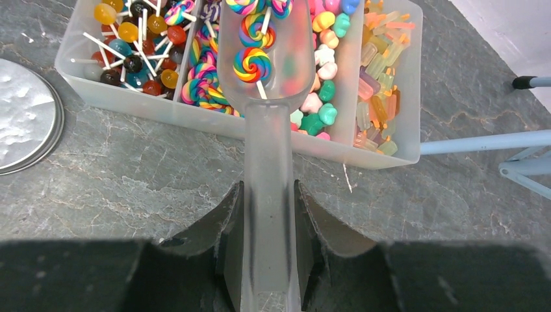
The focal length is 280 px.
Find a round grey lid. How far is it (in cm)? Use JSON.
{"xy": [31, 108], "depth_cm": 19.9}
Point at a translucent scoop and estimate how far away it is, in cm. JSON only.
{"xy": [270, 276], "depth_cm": 12.6}
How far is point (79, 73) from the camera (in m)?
0.194
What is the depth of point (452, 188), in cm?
34.4
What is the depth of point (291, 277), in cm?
12.7
